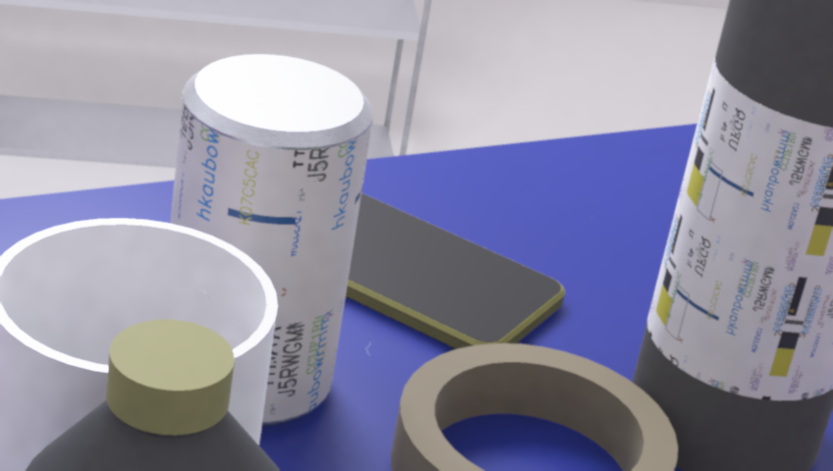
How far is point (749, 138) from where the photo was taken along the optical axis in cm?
61.2

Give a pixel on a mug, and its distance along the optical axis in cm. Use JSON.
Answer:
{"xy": [110, 294], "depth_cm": 56.1}

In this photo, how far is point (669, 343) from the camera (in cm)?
66.4

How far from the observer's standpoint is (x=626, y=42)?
308.6 cm

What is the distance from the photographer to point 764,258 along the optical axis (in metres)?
0.625

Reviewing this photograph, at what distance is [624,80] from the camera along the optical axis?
294.7cm

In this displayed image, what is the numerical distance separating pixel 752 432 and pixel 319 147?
0.194 metres

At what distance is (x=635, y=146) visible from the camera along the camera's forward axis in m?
0.907

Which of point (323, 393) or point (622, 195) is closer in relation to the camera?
point (323, 393)

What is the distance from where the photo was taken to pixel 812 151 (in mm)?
603

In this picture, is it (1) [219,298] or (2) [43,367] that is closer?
(2) [43,367]

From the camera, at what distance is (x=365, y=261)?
2.478 ft

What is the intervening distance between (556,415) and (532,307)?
2.67 inches

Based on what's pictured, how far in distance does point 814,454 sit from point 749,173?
0.131 m

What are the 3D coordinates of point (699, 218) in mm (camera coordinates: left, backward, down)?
(-100, -639, -6)

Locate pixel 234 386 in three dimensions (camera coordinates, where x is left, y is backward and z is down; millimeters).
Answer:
(51, -503, 42)

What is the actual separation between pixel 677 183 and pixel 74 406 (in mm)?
453

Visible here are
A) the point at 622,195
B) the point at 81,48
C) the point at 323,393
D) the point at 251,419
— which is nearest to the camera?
the point at 251,419
